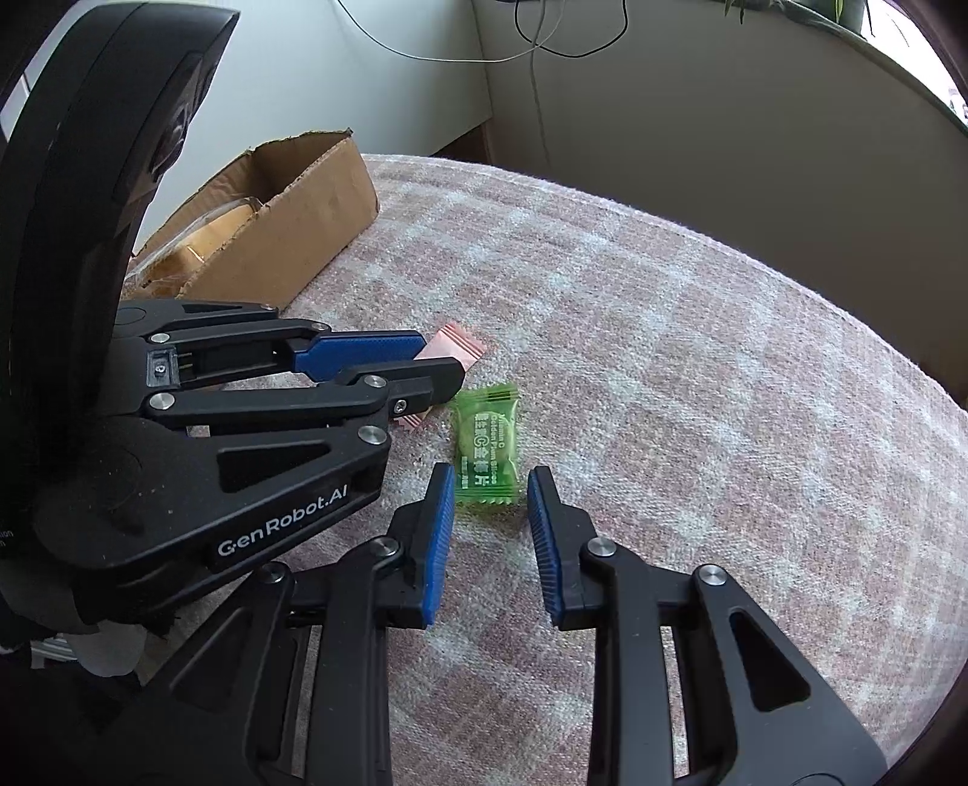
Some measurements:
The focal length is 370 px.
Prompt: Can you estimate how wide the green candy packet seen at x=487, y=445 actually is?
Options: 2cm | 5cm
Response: 2cm

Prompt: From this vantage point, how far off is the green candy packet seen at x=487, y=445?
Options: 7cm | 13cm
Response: 13cm

